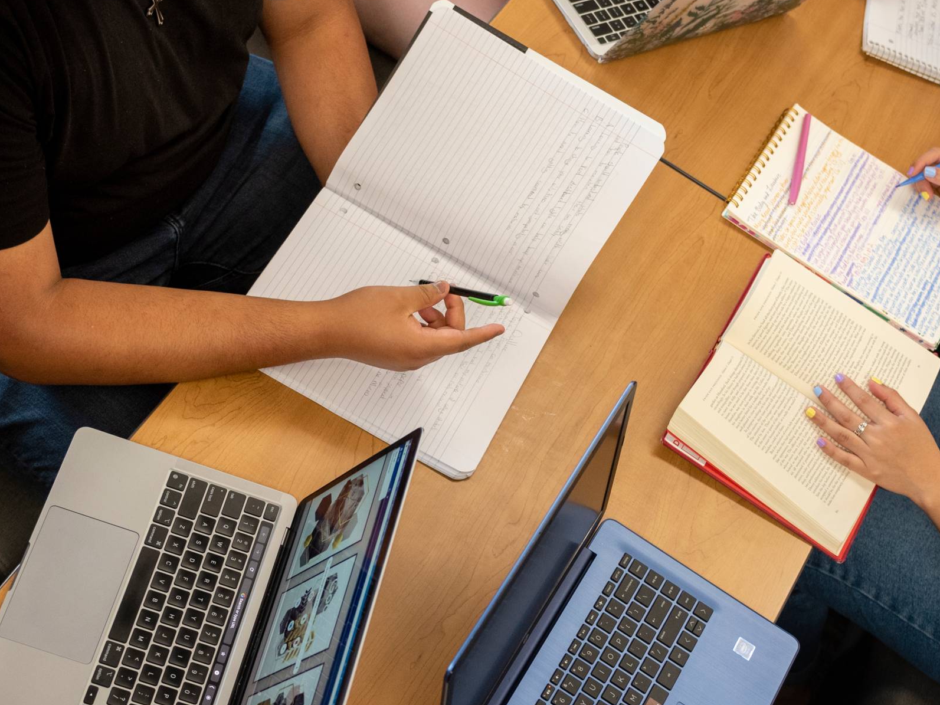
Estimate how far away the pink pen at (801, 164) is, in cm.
143.1
